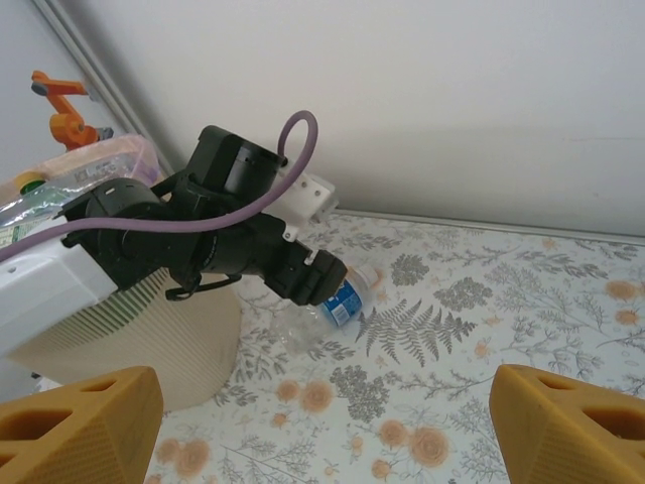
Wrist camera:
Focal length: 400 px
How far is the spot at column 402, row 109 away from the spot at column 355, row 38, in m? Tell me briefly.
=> About 0.12 m apart.
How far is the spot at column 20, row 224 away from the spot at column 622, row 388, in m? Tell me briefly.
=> About 0.65 m apart.
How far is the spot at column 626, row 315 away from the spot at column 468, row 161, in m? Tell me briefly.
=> About 0.28 m apart.
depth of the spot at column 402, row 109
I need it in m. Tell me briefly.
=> Depth: 0.59 m.
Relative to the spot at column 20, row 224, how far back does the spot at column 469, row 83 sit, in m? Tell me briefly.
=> 0.11 m more distance.
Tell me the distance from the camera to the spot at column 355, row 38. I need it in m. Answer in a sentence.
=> It's 0.54 m away.
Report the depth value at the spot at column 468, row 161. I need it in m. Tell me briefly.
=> Around 0.60 m.
